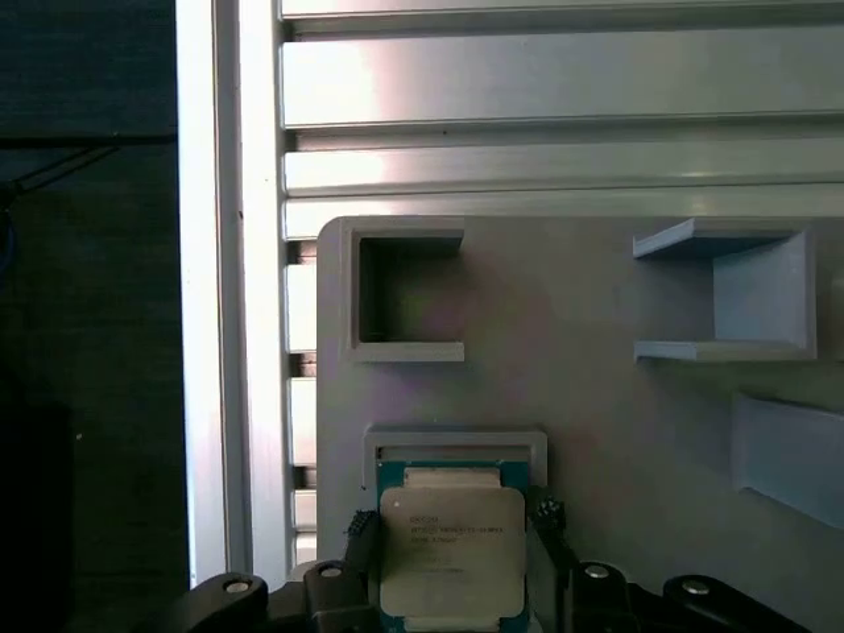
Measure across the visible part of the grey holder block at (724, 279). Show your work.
Actual span ≈ 3.8 cm
Opposite edges: (724, 220), (724, 360)
Span in pixels = 360 - 220 = 140 px
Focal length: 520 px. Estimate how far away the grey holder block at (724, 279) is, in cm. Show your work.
Distance = focal length × actual span / span in pixels = 520 × 3.8 / 140 = 14.1 cm
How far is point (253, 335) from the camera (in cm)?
18.8
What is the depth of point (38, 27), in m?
1.04
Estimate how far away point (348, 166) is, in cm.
18.9
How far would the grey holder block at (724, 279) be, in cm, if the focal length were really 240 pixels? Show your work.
Distance = focal length × actual span / span in pixels = 240 × 3.8 / 140 = 6.5 cm
